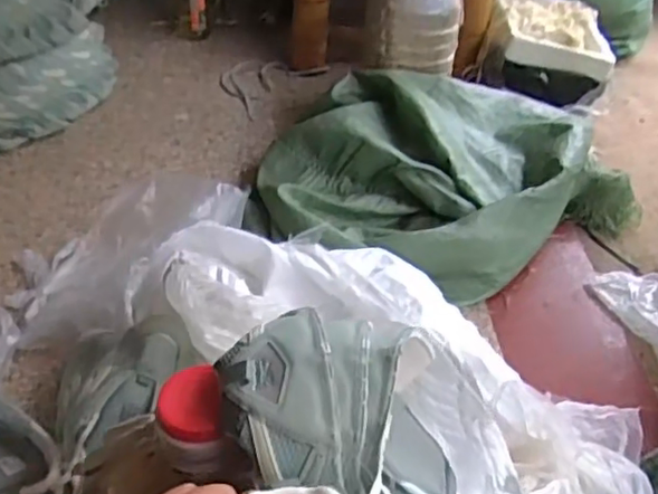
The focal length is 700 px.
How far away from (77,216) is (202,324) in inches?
25.62

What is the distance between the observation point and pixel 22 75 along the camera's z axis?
141.3cm

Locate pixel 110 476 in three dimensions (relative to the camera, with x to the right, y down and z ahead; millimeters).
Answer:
(-170, 179, 544)

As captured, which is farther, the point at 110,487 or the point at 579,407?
the point at 579,407

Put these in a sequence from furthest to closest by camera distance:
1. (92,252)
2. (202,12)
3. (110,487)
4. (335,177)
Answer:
(202,12)
(335,177)
(92,252)
(110,487)

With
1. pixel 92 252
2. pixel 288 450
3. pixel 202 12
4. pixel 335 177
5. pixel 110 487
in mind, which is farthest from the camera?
pixel 202 12

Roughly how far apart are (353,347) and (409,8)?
1.086 m

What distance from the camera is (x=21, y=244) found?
1225 mm

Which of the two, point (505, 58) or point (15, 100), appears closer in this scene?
point (15, 100)

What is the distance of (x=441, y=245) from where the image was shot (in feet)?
3.710

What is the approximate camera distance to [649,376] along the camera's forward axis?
1096mm

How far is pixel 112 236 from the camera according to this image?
1127 millimetres

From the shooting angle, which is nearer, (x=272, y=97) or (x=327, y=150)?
(x=327, y=150)

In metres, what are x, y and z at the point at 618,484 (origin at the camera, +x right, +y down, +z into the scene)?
(0.312, 0.256, 0.752)

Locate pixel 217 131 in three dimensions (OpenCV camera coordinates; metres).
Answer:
(-0.245, -0.254, 1.534)

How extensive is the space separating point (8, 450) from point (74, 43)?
97.5cm

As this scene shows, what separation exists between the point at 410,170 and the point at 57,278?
0.623 m

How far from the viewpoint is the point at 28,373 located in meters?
1.008

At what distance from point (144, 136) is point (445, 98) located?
643 millimetres

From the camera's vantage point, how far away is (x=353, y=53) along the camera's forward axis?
1745 mm

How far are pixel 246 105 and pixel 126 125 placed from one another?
10.83 inches

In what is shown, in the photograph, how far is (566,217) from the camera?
1376 millimetres

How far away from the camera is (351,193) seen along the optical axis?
4.176 feet
